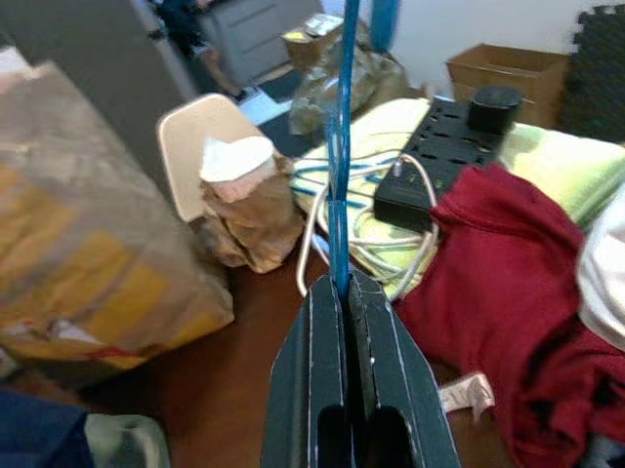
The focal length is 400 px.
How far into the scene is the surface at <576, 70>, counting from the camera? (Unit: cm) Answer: 108.0 centimetres
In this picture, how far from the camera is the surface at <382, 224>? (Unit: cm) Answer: 39.0 centimetres
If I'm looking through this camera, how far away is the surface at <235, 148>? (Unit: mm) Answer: 450 millimetres
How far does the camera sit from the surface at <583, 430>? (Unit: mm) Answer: 199 millimetres
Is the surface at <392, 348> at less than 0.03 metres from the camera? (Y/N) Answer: N
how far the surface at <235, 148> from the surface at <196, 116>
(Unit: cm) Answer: 56.0 centimetres
